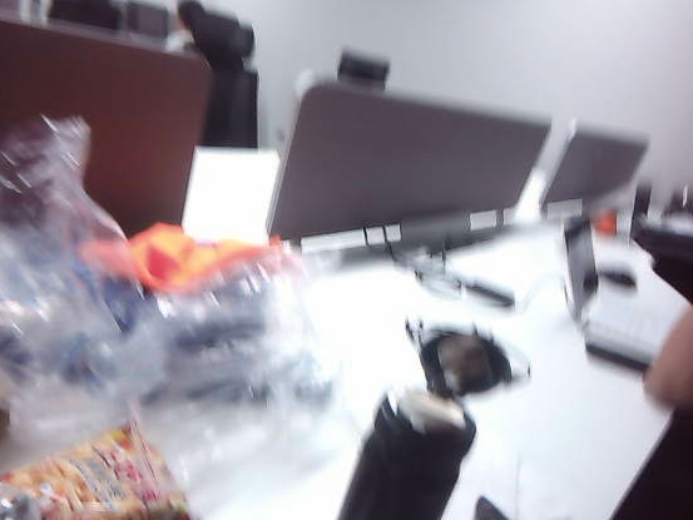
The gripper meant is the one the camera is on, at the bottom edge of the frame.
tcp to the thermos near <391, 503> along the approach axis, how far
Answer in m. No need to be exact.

About 0.18 m.

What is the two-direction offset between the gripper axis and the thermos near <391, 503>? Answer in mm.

It's 61 mm to the right and 200 mm down in the gripper's frame.

